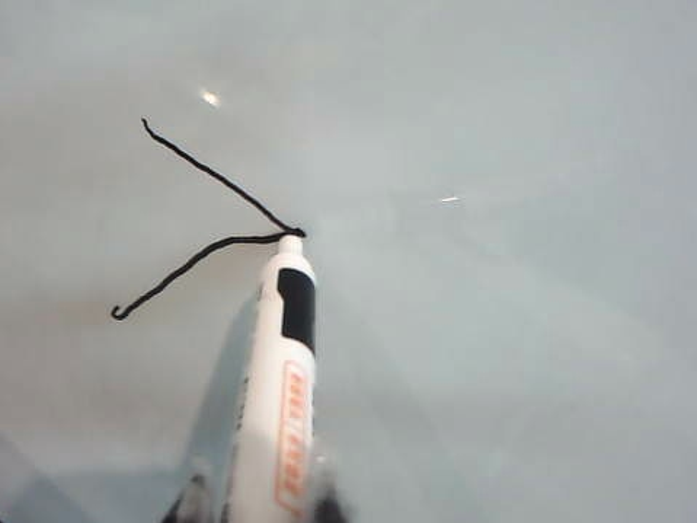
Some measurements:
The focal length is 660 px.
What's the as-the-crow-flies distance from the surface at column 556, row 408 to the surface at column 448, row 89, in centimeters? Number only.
8.6
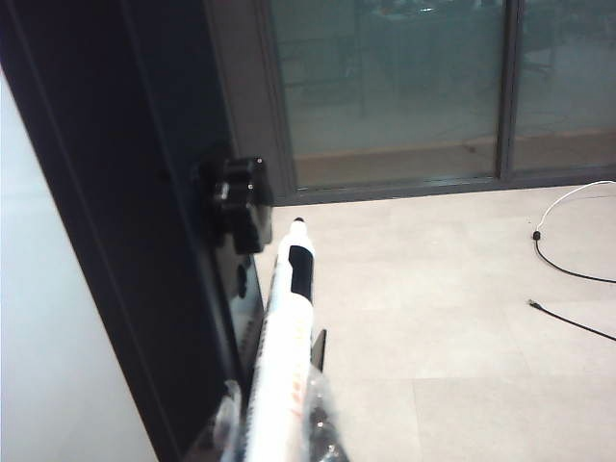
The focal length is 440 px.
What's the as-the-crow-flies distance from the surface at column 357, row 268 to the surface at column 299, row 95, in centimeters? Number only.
88.2
